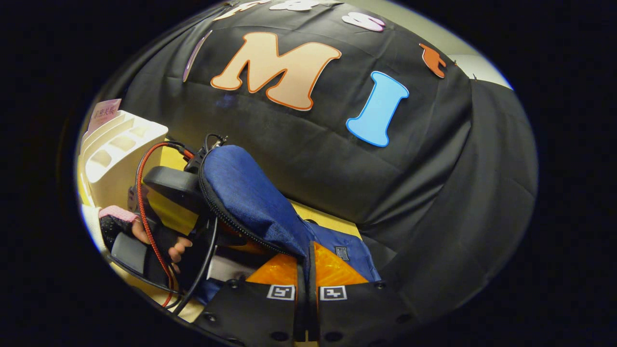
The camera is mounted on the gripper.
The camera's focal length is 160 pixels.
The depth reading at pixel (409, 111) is 44.1 centimetres.
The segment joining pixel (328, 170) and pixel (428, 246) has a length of 55.7 centimetres.
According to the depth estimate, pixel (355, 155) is 50.6 centimetres from the camera.
